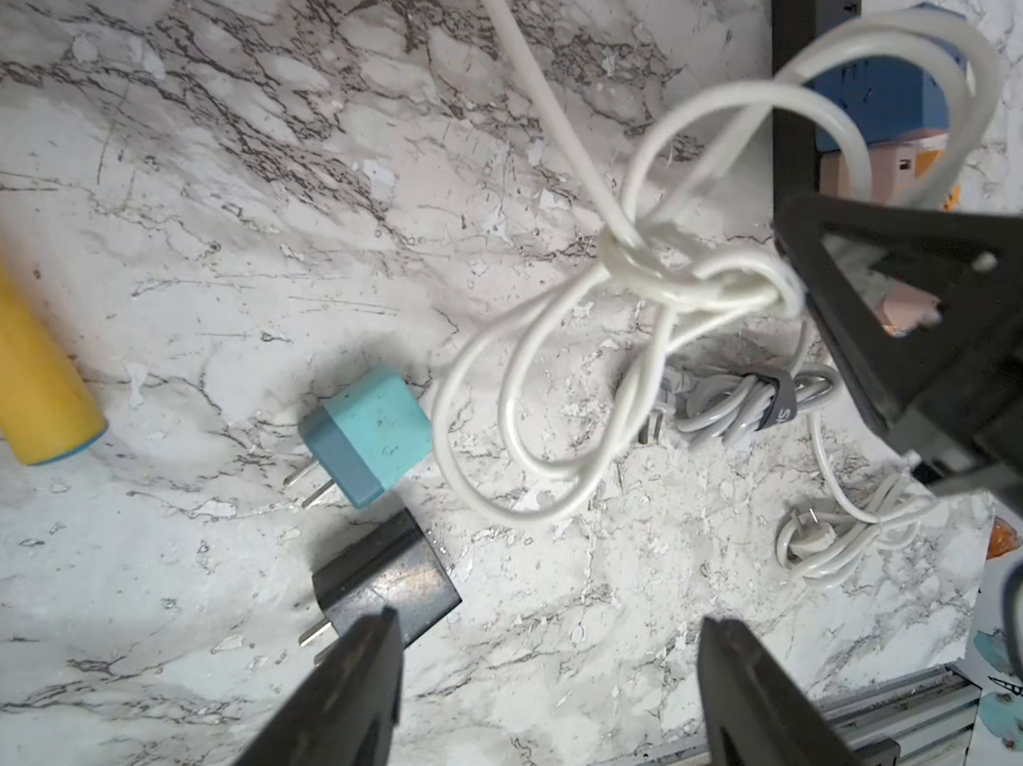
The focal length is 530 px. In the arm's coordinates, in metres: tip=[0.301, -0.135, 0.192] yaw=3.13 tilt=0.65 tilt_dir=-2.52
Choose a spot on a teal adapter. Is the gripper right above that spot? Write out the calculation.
Teal adapter: at (369, 435)
Spot straight below the gripper: (356, 437)
Offset right in the picture ≈ 0.005 m
Offset up in the picture ≈ 0.000 m
Picture right, in the arm's axes = (cos(yaw), sin(yaw)) = (cos(3.13), sin(3.13)) = (-1.000, 0.012)
Picture up, in the arm's axes = (-sin(yaw), cos(yaw)) = (-0.012, -1.000)
Move = offset right × picture right + offset up × picture up = 0.005 × (-1.000, 0.012) + 0.000 × (-0.012, -1.000) = (-0.005, 0.000) m
New position = tip + move = (0.301, -0.135) + (-0.005, 0.000) = (0.296, -0.135) m
Length of the move = √((-0.005)² + 0.000²) = 0.005 m
Lined up (within 0.02 m)? 0.005 < 0.02, so yes
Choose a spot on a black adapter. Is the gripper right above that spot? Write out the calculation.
Black adapter: at (389, 589)
Spot straight below the gripper: (356, 437)
Offset right in the picture ≈ 0.011 m
Offset up in the picture ≈ -0.068 m
Picture right, in the arm's axes = (cos(yaw), sin(yaw)) = (cos(3.13), sin(3.13)) = (-1.000, 0.012)
Picture up, in the arm's axes = (-sin(yaw), cos(yaw)) = (-0.012, -1.000)
Move = offset right × picture right + offset up × picture up = 0.011 × (-1.000, 0.012) + (-0.068) × (-0.012, -1.000) = (-0.010, 0.068) m
New position = tip + move = (0.301, -0.135) + (-0.010, 0.068) = (0.291, -0.067) m
Length of the move = √((-0.010)² + 0.068²) = 0.069 m
Lined up (within 0.02 m)? 0.069 ≥ 0.02, so no
